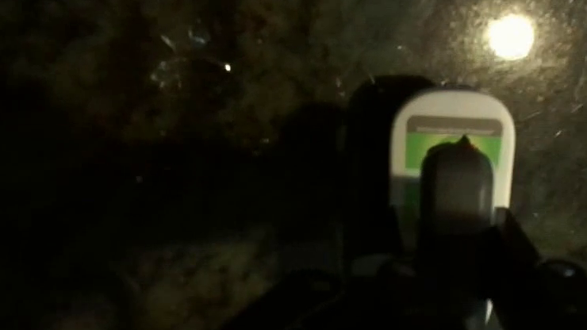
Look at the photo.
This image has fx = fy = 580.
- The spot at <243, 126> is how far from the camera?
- 8 inches
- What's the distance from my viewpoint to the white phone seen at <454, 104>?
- 7 inches
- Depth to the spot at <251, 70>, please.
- 8 inches
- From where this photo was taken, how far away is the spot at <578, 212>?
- 9 inches
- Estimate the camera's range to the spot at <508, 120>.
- 7 inches
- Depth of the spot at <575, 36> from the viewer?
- 8 inches
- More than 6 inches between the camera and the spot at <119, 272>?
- Yes
